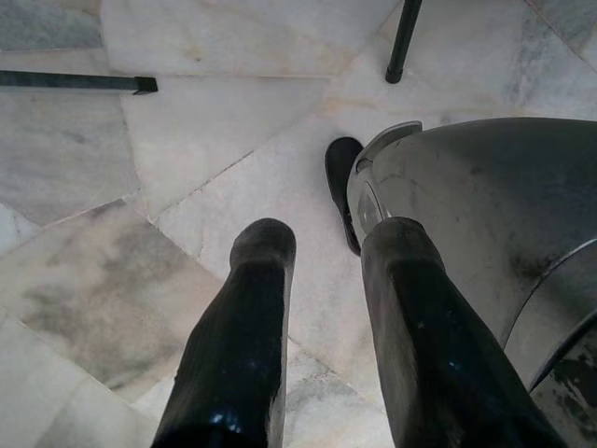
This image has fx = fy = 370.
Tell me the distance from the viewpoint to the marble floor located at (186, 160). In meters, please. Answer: It's 0.572 m away.
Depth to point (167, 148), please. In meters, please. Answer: The depth is 0.569 m.
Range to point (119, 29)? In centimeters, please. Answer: It's about 53.5 cm away.
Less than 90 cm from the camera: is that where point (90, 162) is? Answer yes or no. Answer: yes
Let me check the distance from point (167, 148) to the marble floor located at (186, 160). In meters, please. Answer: ~0.032 m
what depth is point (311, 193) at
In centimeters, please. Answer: Point (311, 193) sits about 58.2 cm away.
